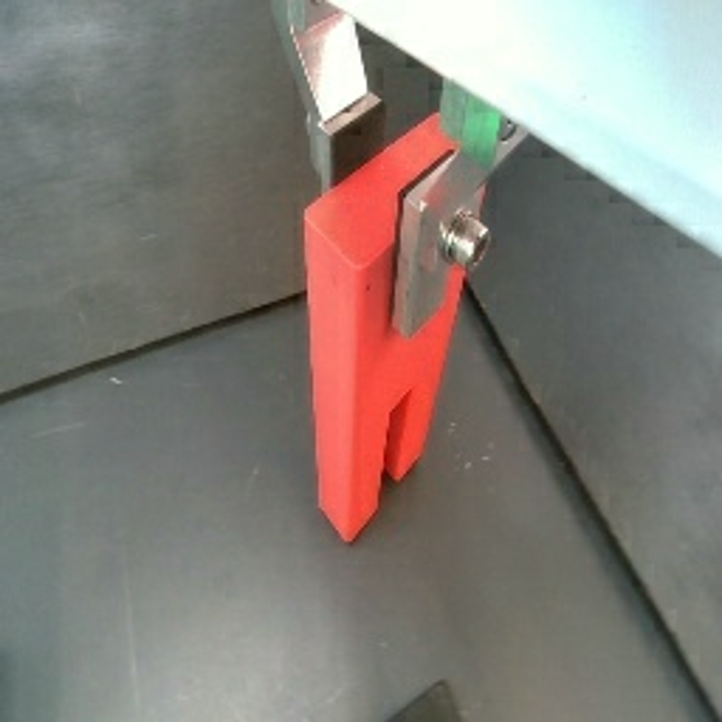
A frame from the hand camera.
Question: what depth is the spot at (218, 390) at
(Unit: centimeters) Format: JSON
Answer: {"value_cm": 28.5}

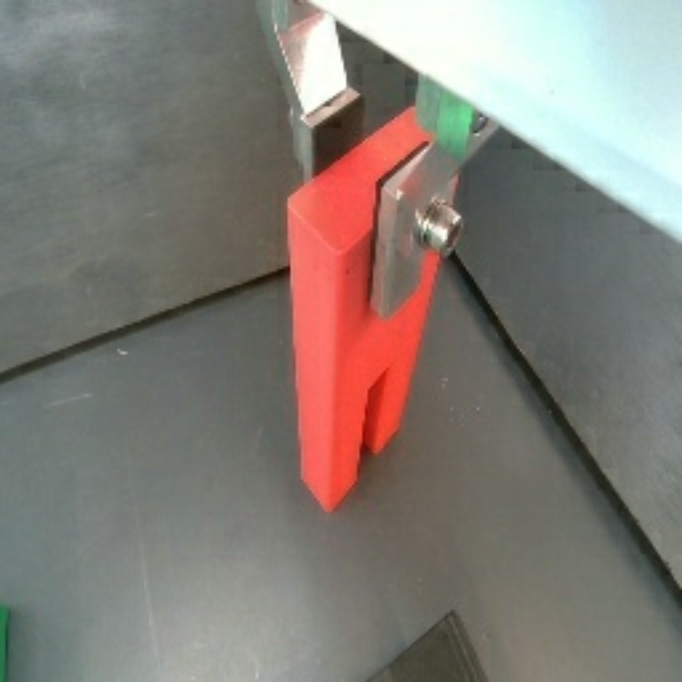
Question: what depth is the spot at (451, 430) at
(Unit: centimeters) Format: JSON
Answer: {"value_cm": 26.0}

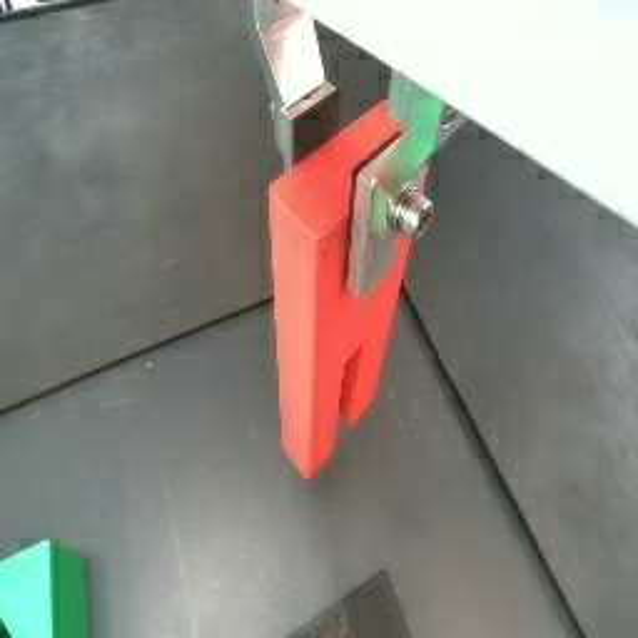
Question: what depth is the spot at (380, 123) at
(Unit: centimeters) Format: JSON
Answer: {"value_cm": 14.4}

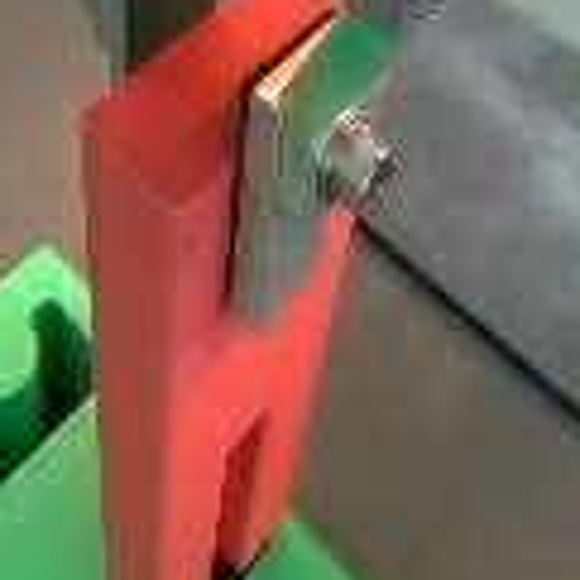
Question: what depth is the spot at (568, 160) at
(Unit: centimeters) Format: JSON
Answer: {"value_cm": 38.1}

